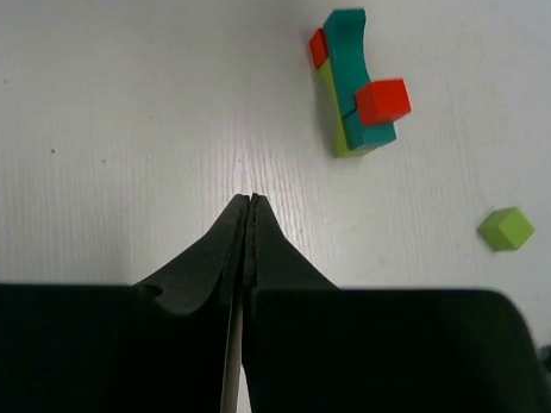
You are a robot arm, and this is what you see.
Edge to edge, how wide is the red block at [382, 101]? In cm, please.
3.3
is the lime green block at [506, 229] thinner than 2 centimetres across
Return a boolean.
false
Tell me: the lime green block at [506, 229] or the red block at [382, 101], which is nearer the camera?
red block
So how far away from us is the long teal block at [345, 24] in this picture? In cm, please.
33.7
